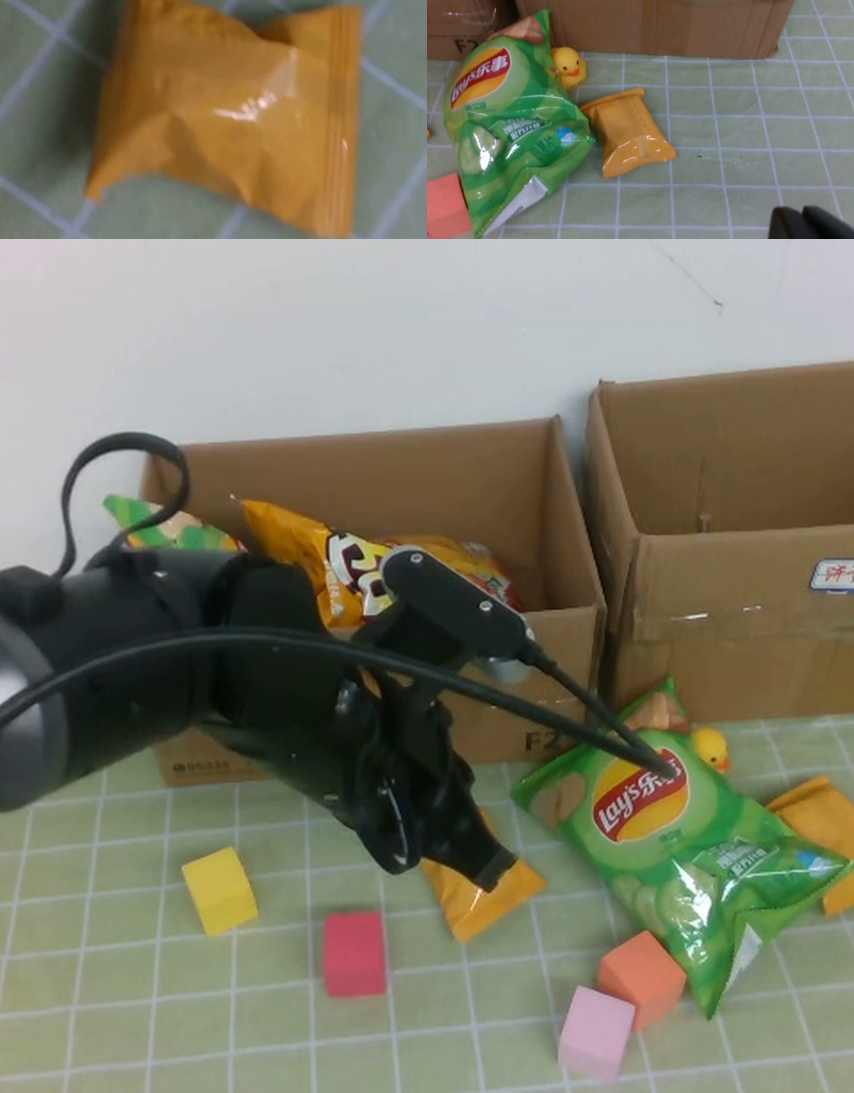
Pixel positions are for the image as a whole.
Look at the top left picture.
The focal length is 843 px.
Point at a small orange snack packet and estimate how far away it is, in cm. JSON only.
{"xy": [230, 104], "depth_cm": 24.5}
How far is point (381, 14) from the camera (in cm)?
28.8
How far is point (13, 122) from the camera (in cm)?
27.7
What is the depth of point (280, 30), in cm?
26.4
